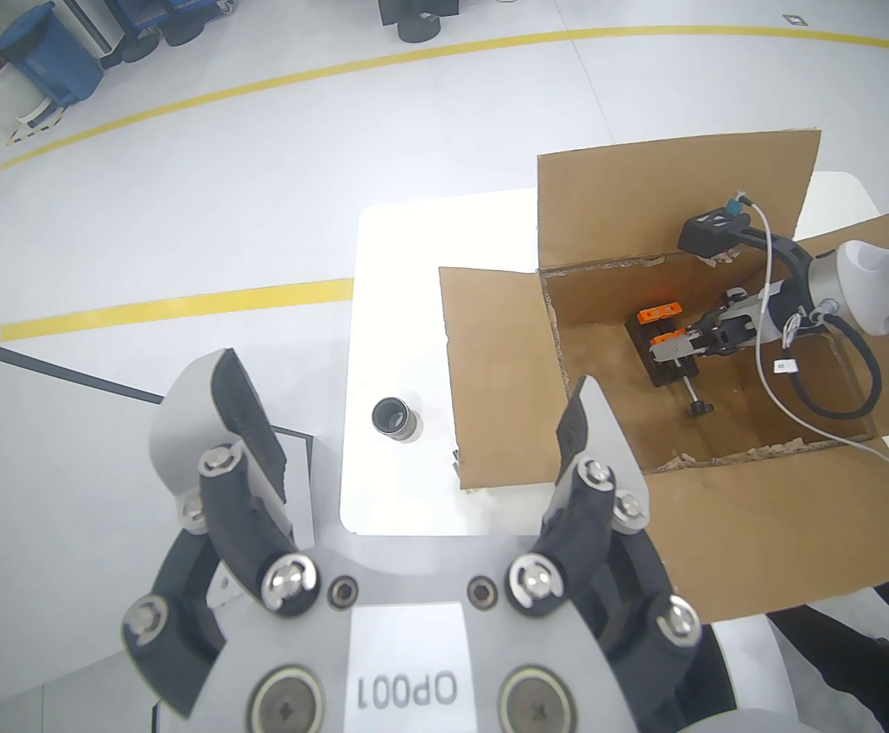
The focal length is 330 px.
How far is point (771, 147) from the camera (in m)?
0.30
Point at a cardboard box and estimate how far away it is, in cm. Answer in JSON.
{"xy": [754, 525], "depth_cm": 25.5}
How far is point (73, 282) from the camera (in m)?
1.51
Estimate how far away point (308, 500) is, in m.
1.02
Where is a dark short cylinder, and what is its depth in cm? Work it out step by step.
Position in the image: (393, 418)
Opposite edges: (381, 432), (407, 406)
Size in pixels = √((407 − 381)² + (432 − 406)²) = 37 px
Actual size ≈ 4.9 cm
Depth = focal length × actual size / size in pixels = 330 × 4.9 / 37 = 43.7 cm
